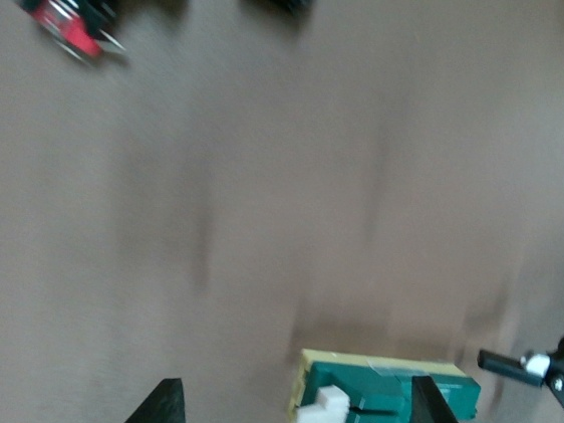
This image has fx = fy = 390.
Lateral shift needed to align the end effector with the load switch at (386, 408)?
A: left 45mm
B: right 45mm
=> B: right 45mm
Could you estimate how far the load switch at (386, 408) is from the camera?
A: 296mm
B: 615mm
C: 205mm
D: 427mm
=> C: 205mm
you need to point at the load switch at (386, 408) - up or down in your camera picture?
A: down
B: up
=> A: down
